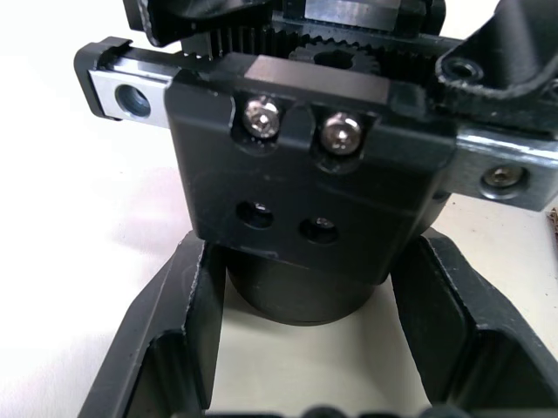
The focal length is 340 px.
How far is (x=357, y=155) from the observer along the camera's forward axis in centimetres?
5.1

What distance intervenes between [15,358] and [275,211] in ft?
0.255

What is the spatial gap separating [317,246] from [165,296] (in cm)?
3.0

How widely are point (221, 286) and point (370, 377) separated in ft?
0.142

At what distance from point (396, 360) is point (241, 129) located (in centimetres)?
7.0

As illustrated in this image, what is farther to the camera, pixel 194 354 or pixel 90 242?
pixel 90 242

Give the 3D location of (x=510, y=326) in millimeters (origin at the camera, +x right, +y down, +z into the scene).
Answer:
(39, 20, 57)

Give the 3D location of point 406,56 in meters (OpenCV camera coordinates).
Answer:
(0.023, -0.028, 0.061)

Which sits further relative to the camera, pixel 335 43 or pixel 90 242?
pixel 90 242

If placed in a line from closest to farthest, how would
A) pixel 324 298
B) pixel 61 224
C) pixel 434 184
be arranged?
pixel 434 184, pixel 324 298, pixel 61 224

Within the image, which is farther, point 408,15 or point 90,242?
point 90,242

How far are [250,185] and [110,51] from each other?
3.5 centimetres

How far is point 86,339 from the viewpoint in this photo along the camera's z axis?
8.6cm

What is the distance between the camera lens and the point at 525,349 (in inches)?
2.11

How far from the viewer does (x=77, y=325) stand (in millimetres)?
88

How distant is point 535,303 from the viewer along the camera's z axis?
3.82 inches

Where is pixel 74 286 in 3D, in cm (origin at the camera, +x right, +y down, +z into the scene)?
(-5.7, 2.2, 9.4)

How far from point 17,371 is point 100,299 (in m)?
0.023

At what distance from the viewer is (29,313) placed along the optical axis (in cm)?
9.0

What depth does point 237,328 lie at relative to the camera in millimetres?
91

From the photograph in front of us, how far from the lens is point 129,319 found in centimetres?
6.1

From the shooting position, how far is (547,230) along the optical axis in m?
0.113

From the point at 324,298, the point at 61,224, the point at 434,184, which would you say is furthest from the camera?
the point at 61,224
